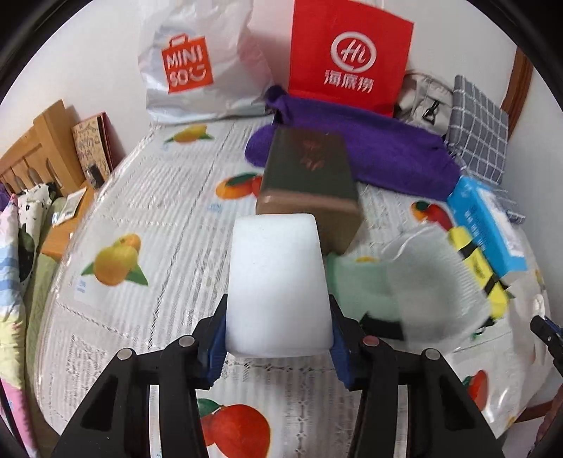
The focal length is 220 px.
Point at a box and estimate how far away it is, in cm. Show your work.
Location: (309, 183)
Edges: (263, 177), (359, 203)
Span in the image = sqrt((359 - 263)**2 + (203 - 177)**2) = 99 px
True span ~ 7.6 cm
Distance from the camera = focal length * true span / span in the image = 220 * 7.6 / 99 = 16.9 cm
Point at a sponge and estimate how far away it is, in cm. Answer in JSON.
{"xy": [277, 285], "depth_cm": 10.3}
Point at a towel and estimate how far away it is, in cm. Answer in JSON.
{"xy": [369, 148], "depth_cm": 31.5}
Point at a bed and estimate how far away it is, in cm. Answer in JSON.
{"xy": [147, 197], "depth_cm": 22.8}
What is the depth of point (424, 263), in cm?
14.8
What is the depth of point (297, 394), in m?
0.128
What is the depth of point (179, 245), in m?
0.193
